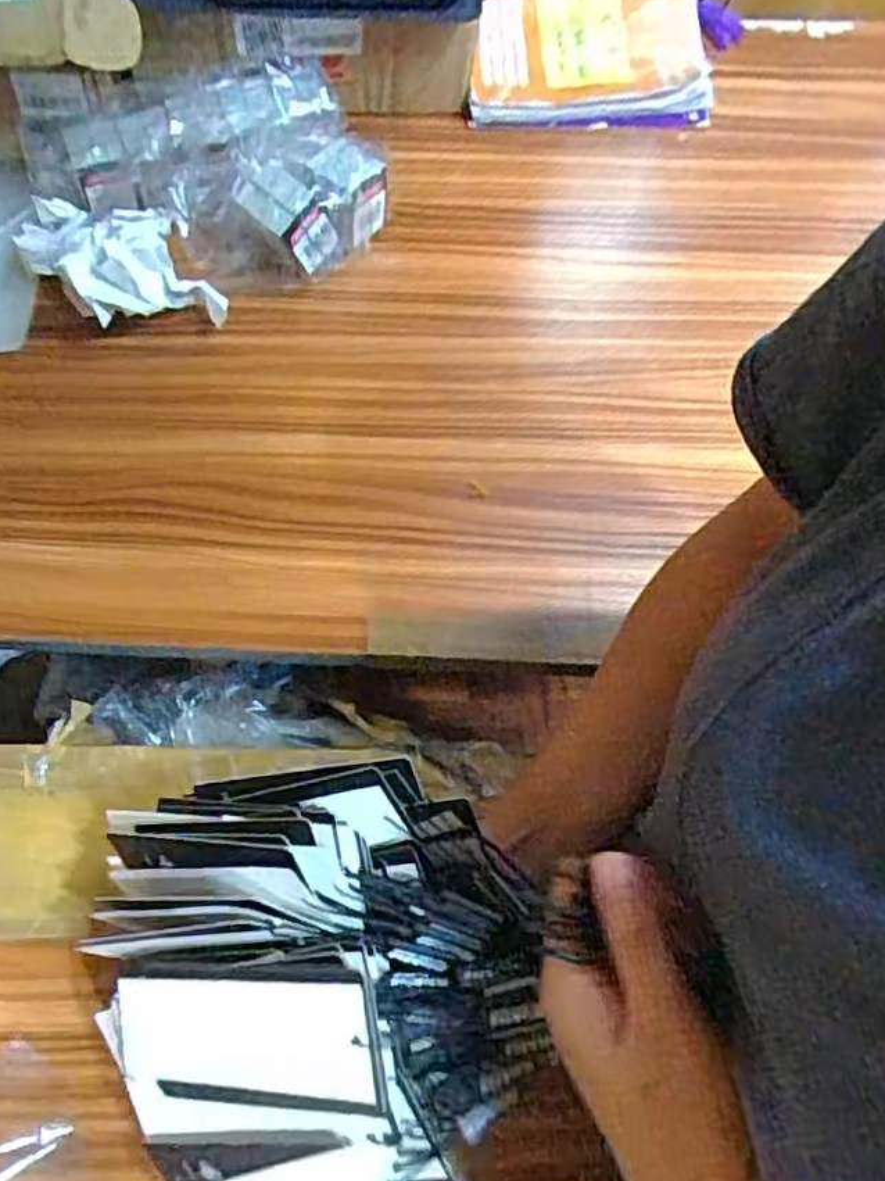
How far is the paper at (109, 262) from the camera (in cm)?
58.9
